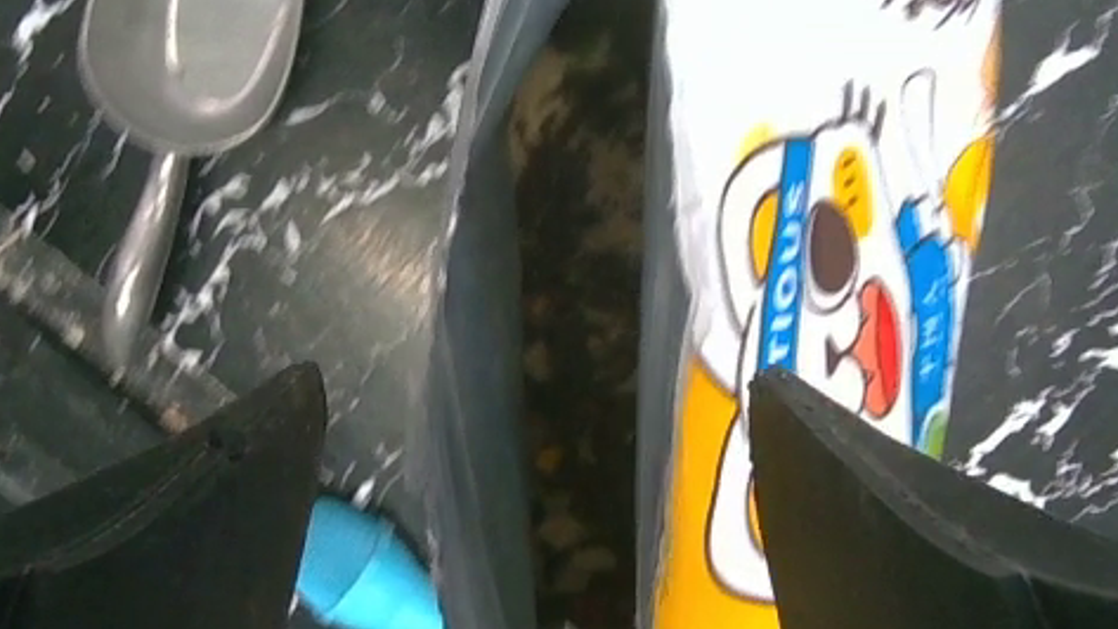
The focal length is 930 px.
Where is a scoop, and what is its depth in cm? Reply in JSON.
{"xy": [197, 1], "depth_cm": 38.2}
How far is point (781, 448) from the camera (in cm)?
12.6
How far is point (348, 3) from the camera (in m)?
0.391
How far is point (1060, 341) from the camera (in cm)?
42.3
